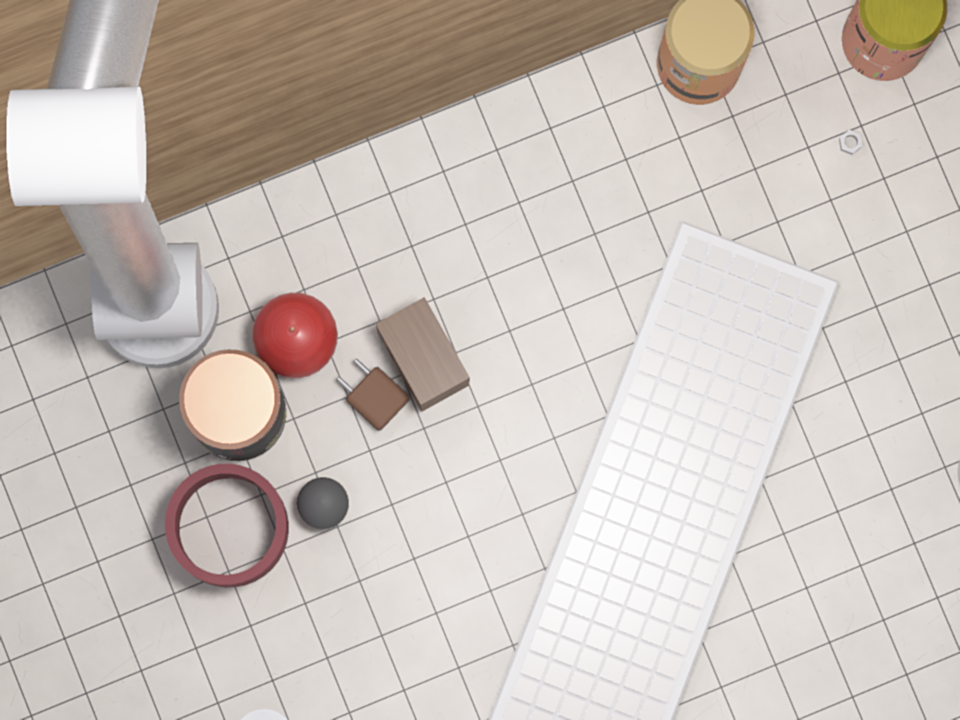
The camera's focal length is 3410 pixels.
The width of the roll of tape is 0.09 m.
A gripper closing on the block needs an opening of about 0.04 m.
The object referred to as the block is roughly 0.07 m long.
